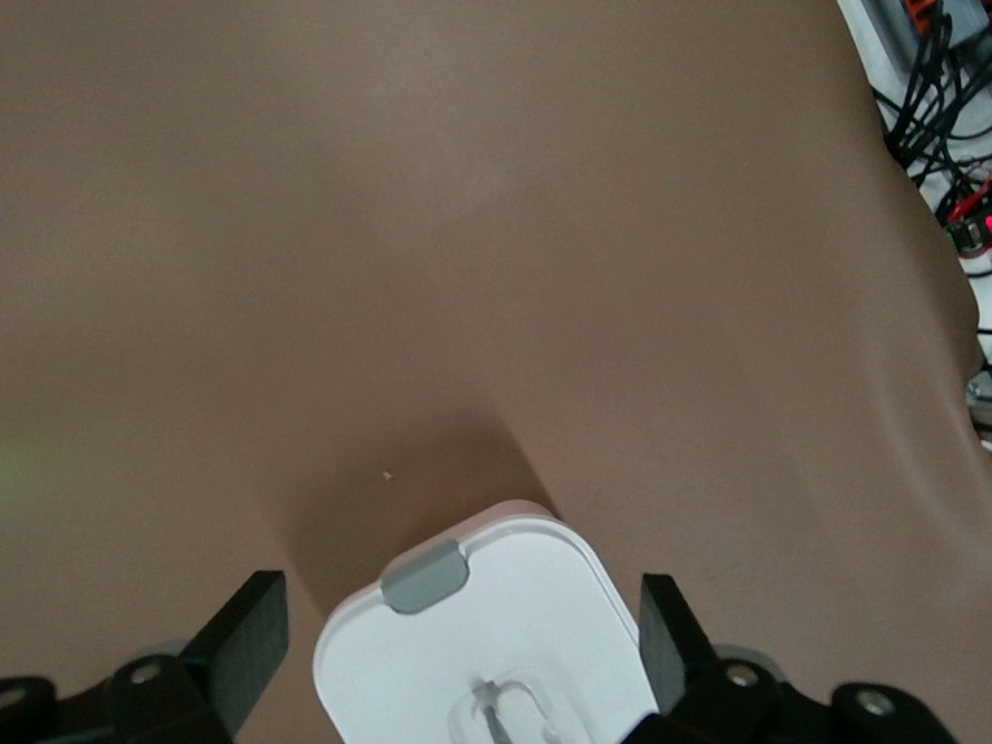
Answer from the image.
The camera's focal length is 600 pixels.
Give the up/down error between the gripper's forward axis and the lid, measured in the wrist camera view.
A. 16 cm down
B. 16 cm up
A. 16 cm down
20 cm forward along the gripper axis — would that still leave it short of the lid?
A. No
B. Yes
B. Yes
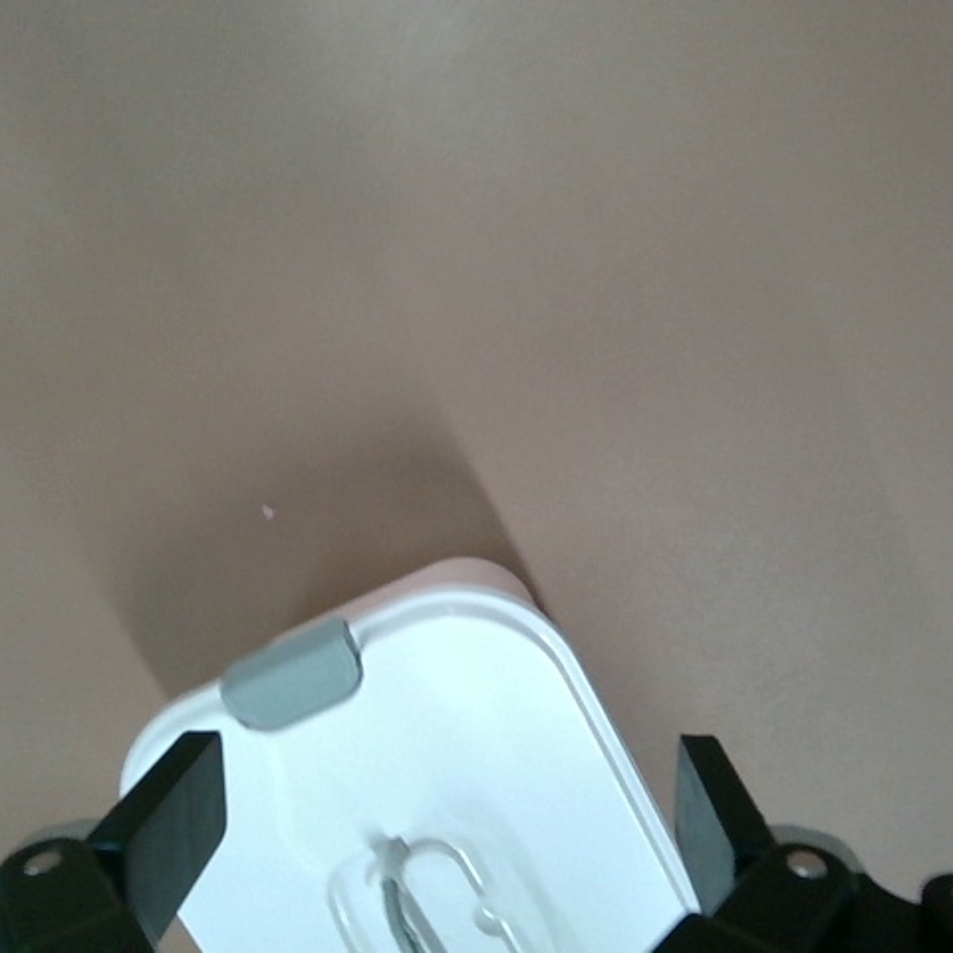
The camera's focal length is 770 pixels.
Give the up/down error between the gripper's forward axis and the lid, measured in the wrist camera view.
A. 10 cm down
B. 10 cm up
A. 10 cm down
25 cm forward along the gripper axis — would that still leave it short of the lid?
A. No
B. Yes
A. No
